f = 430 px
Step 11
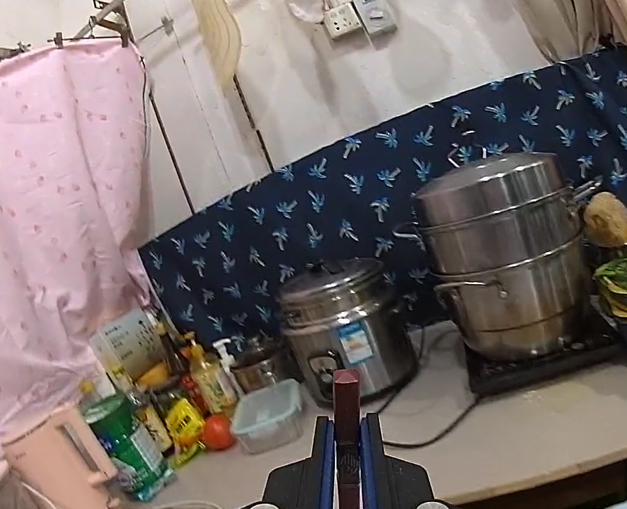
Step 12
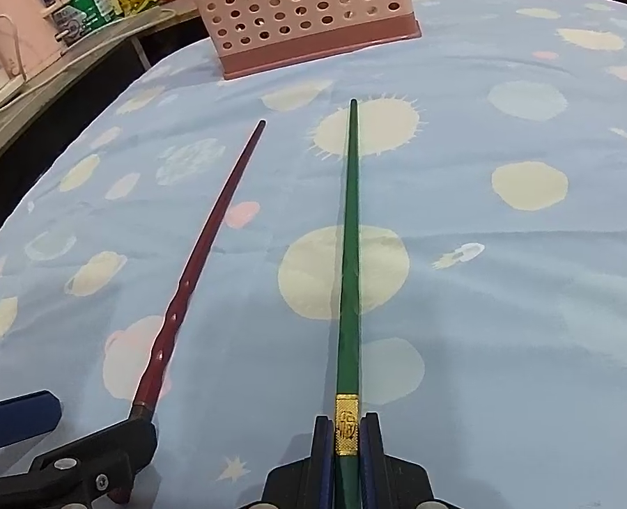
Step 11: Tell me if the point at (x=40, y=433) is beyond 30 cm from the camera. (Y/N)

Y

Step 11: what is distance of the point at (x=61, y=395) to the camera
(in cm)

I'd estimate 84 cm.

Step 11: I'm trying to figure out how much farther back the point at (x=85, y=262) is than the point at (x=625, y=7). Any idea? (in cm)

It's 38 cm deeper.

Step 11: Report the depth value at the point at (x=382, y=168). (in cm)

About 100 cm.

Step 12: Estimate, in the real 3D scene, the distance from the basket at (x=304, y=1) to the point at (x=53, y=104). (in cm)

About 48 cm.

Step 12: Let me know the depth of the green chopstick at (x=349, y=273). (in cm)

The depth is 16 cm.

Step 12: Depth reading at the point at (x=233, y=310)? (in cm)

The camera is 17 cm from the point at (x=233, y=310).

